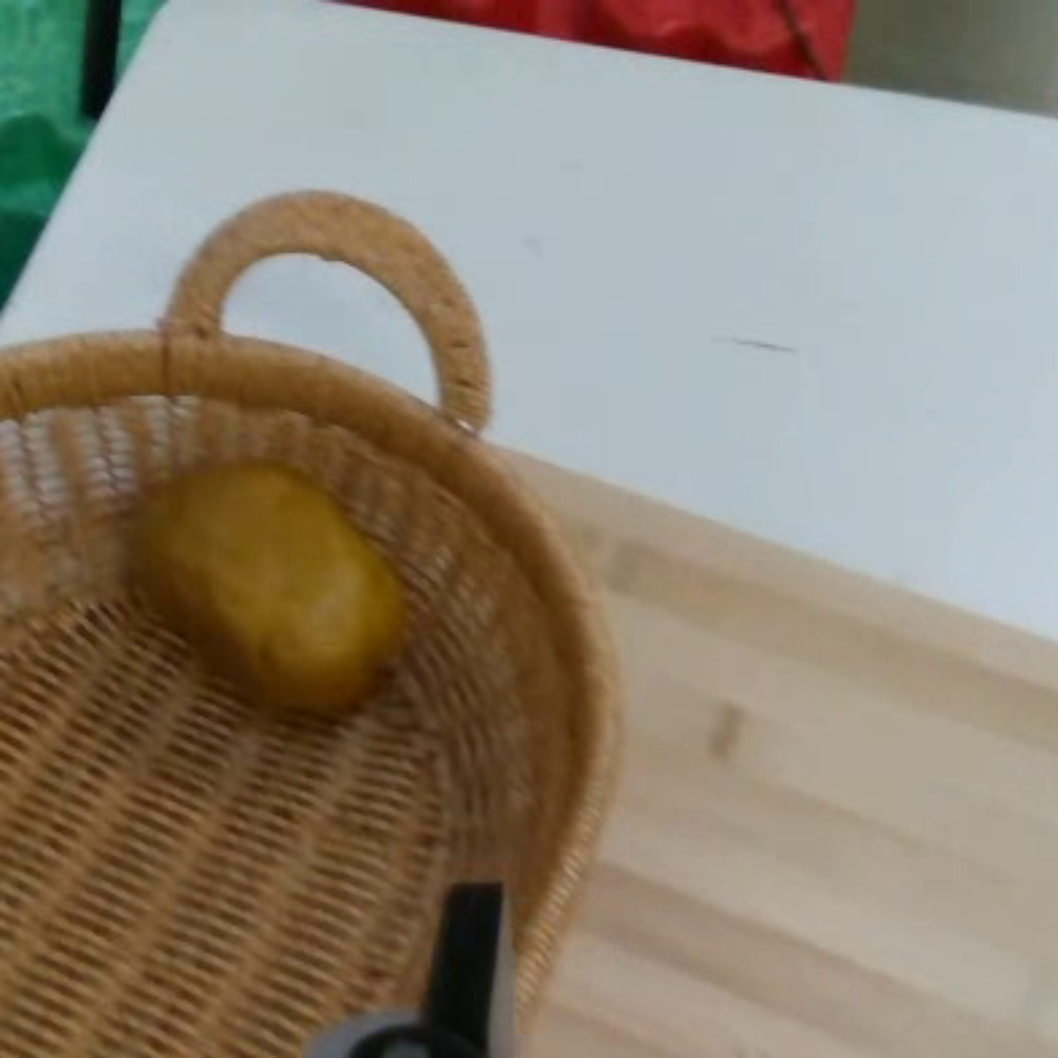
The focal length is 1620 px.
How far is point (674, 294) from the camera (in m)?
0.66
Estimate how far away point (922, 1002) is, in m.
0.48
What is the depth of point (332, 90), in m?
0.73
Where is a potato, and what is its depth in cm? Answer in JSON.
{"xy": [270, 585], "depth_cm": 48.1}
